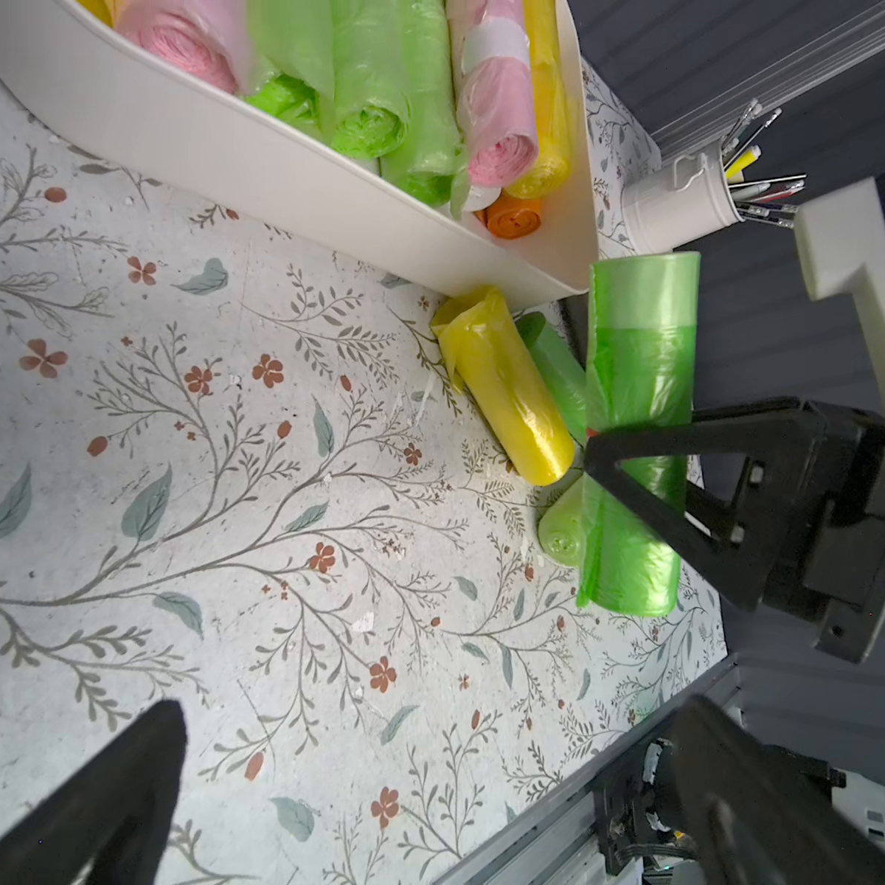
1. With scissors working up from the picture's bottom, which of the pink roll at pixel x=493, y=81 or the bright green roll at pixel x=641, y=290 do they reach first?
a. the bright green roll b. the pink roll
a
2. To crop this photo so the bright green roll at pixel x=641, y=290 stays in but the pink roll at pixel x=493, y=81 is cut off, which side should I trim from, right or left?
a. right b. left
b
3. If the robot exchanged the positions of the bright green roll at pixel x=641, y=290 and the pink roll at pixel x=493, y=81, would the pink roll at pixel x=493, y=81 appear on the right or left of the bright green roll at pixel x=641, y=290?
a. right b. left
a
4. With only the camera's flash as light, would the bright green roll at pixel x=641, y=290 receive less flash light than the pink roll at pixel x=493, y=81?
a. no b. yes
a
